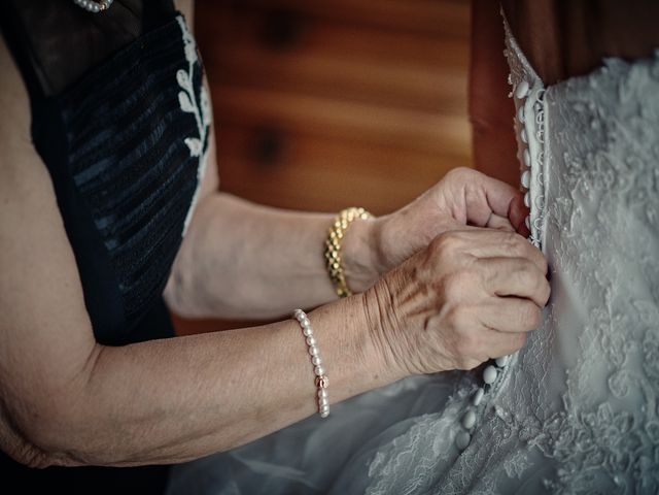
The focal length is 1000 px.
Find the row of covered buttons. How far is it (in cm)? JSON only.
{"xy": [498, 361], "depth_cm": 61.2}
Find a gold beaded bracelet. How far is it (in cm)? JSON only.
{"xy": [336, 248], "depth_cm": 70.9}
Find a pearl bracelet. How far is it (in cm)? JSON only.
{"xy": [315, 362], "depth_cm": 58.0}
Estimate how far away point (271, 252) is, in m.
0.741
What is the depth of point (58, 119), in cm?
55.3
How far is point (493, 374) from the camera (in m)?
0.613
